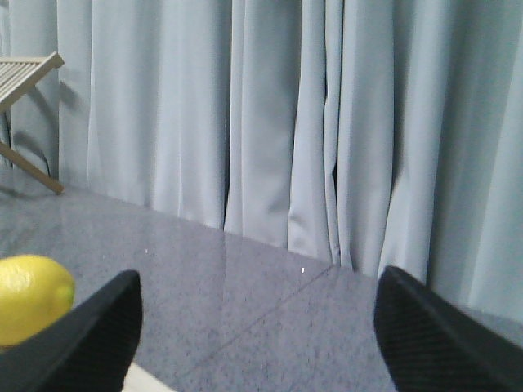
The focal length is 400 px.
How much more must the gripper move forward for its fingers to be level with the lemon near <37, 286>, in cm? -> Approximately 15.2 cm.
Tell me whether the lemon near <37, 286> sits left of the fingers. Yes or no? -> yes
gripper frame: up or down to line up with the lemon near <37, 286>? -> Down.
